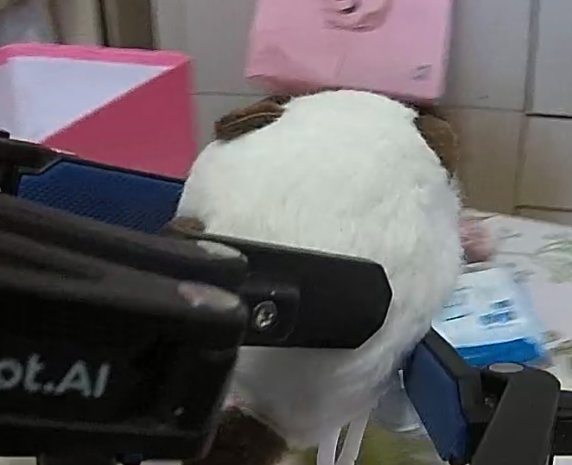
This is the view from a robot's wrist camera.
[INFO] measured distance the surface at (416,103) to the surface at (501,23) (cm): 23.2
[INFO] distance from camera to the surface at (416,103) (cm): 96.6
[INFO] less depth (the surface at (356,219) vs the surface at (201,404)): surface at (201,404)
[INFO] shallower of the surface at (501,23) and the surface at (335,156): surface at (335,156)
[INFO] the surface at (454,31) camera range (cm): 104.2
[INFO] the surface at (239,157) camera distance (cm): 13.3
